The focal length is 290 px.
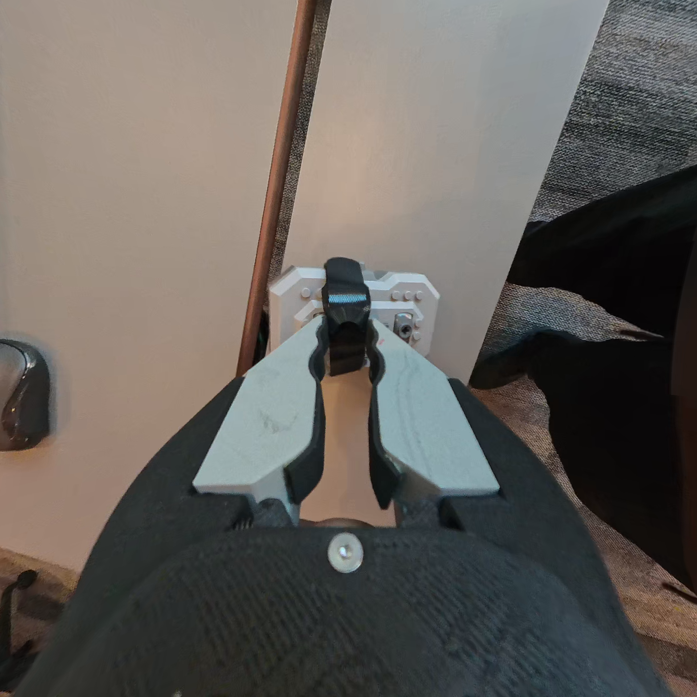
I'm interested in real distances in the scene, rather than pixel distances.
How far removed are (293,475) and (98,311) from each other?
26.4 cm

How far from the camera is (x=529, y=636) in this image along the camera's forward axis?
0.135 feet

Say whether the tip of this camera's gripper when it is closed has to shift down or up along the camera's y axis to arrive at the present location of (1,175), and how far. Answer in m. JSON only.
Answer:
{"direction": "up", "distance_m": 0.116}

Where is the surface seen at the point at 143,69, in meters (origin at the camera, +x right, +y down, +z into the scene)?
(-0.139, -0.189, 0.198)

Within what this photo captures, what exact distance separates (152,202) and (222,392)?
20.5 cm

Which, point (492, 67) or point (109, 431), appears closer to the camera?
point (492, 67)

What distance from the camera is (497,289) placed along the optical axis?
0.205m

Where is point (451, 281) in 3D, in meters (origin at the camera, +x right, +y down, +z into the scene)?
(0.073, -0.047, 0.207)

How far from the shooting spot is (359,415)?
0.776ft

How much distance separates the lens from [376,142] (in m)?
0.194

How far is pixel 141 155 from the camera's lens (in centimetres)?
21.0

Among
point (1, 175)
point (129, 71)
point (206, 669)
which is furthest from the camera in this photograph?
point (1, 175)

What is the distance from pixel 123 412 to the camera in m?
0.257

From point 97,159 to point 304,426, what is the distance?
27.0cm

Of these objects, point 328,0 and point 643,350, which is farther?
point 643,350

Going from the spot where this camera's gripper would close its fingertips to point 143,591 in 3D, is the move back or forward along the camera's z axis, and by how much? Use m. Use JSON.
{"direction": "back", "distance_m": 0.107}

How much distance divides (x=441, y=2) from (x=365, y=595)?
0.925ft

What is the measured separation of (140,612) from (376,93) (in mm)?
254

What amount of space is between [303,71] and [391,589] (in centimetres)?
26.9

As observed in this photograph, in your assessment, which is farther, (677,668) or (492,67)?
(677,668)

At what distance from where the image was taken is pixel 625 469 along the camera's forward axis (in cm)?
30.5

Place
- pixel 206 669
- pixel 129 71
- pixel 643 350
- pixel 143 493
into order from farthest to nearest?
pixel 643 350, pixel 129 71, pixel 143 493, pixel 206 669

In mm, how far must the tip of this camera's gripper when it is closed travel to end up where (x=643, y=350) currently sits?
380

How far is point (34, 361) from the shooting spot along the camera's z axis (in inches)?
9.52

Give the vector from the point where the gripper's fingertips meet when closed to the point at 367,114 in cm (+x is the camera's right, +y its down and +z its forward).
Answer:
(1.3, -13.8, 3.9)

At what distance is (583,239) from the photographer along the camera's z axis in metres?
0.417

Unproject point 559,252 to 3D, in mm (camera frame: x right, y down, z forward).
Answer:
(340, -154, 470)
